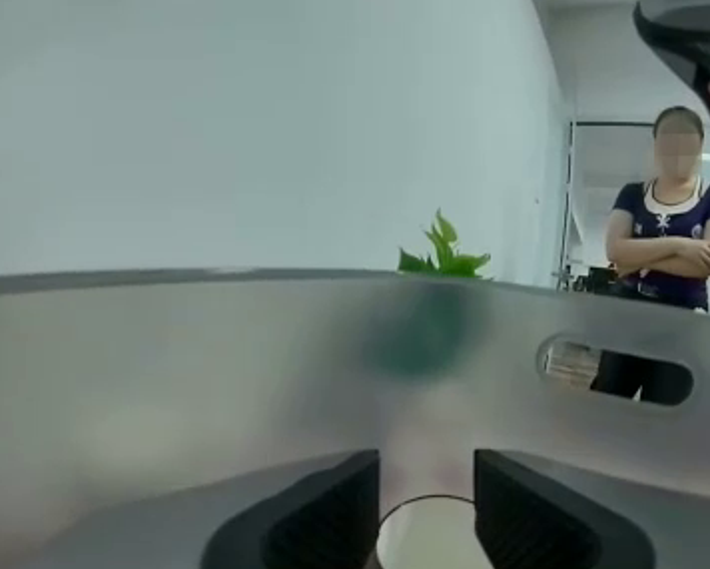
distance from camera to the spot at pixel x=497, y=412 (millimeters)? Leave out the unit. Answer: 156
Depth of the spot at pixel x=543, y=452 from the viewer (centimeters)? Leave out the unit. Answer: 13.6
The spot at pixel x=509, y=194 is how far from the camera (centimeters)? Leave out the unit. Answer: 96.9
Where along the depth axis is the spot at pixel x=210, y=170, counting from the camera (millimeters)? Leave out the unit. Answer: 314
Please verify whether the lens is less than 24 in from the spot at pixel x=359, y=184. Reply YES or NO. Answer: YES
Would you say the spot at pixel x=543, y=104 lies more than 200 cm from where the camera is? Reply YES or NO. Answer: NO
